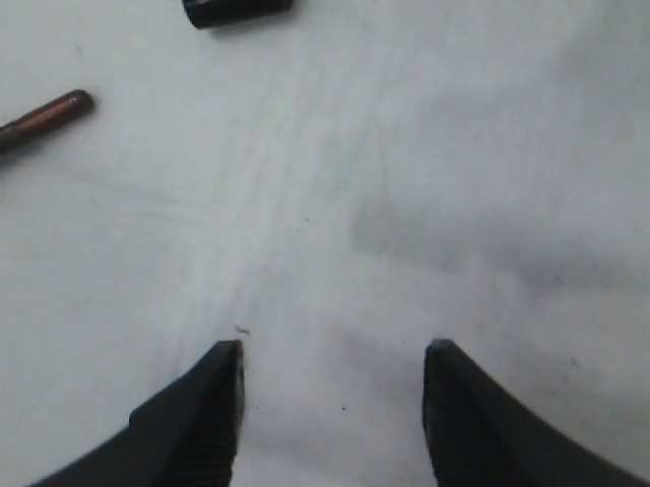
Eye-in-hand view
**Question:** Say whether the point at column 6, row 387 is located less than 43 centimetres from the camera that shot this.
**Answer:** Yes

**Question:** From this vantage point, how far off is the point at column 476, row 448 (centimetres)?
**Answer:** 7.0 centimetres

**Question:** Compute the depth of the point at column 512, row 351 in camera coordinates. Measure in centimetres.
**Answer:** 18.2 centimetres

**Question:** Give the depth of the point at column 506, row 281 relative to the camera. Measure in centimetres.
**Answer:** 17.8 centimetres

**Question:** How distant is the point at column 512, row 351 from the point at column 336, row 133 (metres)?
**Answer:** 0.101 metres

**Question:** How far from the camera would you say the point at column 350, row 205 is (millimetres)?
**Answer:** 182 millimetres

